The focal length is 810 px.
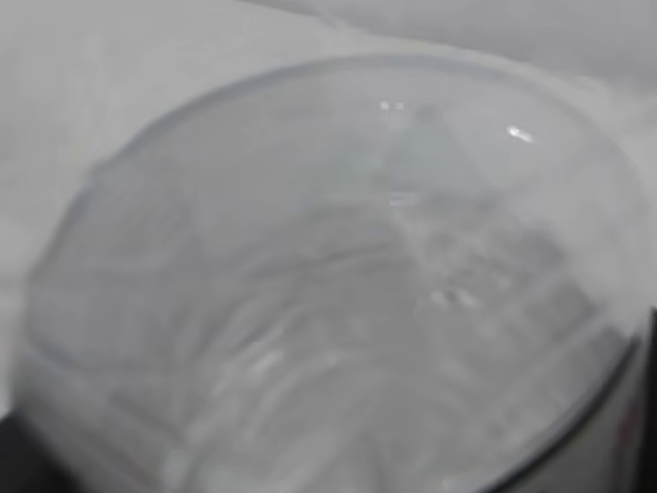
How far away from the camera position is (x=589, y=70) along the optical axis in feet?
1.04

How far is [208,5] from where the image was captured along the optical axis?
439 millimetres

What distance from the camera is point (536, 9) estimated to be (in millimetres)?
325

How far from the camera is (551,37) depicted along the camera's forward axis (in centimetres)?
33.0

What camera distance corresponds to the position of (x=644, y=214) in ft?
0.82

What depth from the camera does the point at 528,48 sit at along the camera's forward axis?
341 mm

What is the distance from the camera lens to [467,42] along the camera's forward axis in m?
0.36

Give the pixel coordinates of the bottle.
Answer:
(342,327)
